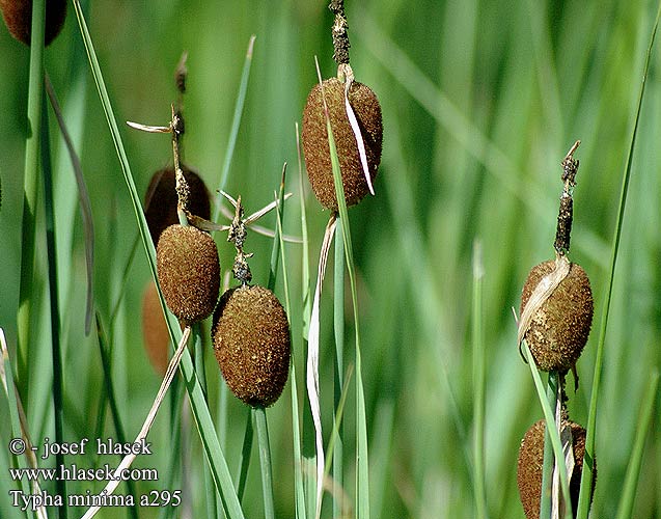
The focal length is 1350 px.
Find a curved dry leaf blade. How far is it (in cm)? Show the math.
Location: (542, 295)
Endpoints: (517, 343), (566, 256)
Apparent span = √((566 - 517)² + (343 - 256)²) = 100 px
Physical span ≈ 2.4 cm
Depth = focal length · physical span / apparent span = 1350 · 2.4 / 100 = 32.4 cm
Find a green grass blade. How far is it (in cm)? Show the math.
Location: (235, 121)
Endpoints: (214, 219), (253, 34)
Apparent span = √((253 - 214)² + (219 - 34)²) = 189 px
Physical span ≈ 6.0 cm
Depth = focal length · physical span / apparent span = 1350 · 6.0 / 189 = 42.9 cm
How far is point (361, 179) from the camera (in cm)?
34.6
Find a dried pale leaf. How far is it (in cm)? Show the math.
Location: (82, 200)
Endpoints: (47, 74), (88, 333)
Apparent span = √((88 - 47)² + (333 - 74)²) = 262 px
Physical span ≈ 7.6 cm
Depth = focal length · physical span / apparent span = 1350 · 7.6 / 262 = 39.2 cm
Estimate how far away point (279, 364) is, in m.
0.336
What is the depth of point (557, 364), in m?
0.326
